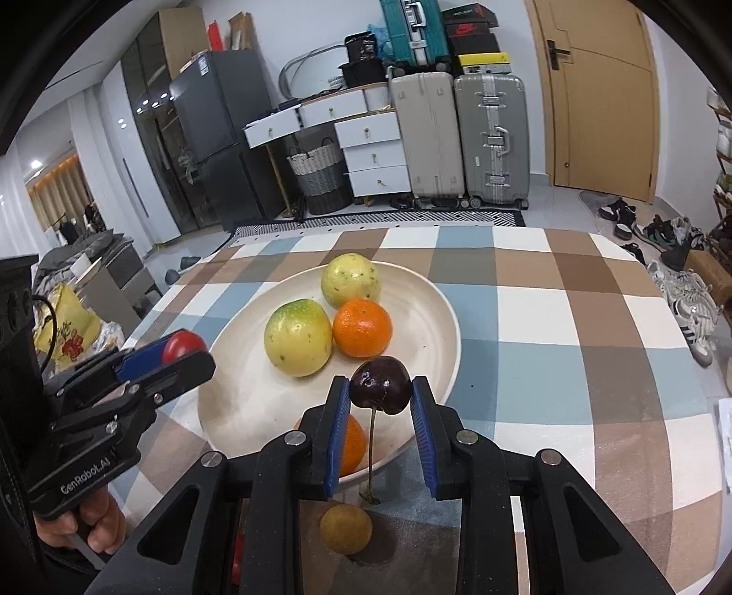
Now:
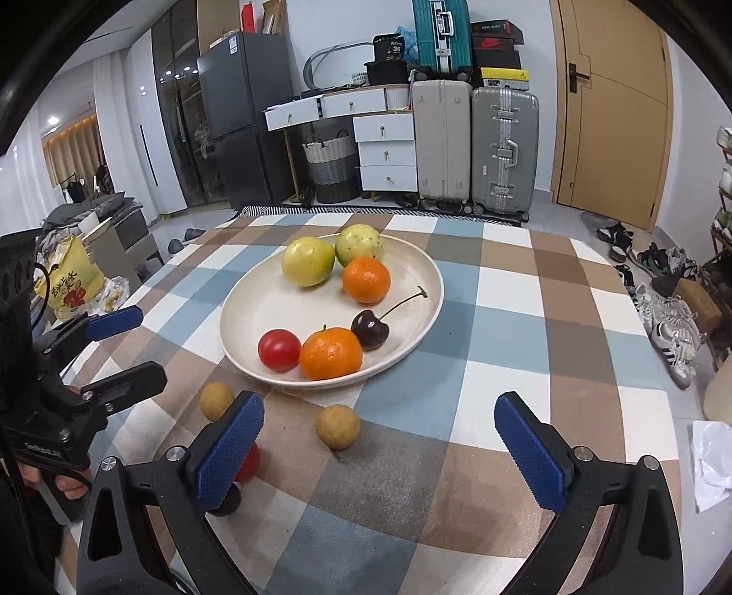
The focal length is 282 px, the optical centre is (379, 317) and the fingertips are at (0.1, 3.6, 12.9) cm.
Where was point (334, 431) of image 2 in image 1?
[341, 541]
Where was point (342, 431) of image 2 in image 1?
[351, 543]
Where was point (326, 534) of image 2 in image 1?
out of view
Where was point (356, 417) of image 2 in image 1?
[366, 518]
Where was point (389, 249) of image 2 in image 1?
[387, 278]
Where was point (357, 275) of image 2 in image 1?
[351, 327]
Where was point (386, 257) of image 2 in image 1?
[385, 291]
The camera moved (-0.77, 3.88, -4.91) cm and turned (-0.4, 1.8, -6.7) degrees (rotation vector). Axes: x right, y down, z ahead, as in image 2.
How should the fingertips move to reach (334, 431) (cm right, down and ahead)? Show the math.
Match in image 1: (341, 541)
Lens distortion: too large to triangulate
Depth ≈ 15.3 cm
Right of the camera ≈ -2.6 cm
Down from the camera ≈ 6.7 cm
Offset = (right, down, depth) − fingertips = (-2.6, 6.7, 15.3) − (0.1, 3.6, 12.9) = (-2.7, 3.1, 2.4) cm
Between the fingers? no
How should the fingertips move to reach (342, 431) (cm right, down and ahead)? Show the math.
Match in image 1: (351, 543)
Lens distortion: too large to triangulate
Depth ≈ 15.3 cm
Right of the camera ≈ -2.1 cm
Down from the camera ≈ 6.6 cm
Offset = (right, down, depth) − fingertips = (-2.1, 6.6, 15.3) − (0.1, 3.6, 12.9) = (-2.2, 3.0, 2.4) cm
Between the fingers? no
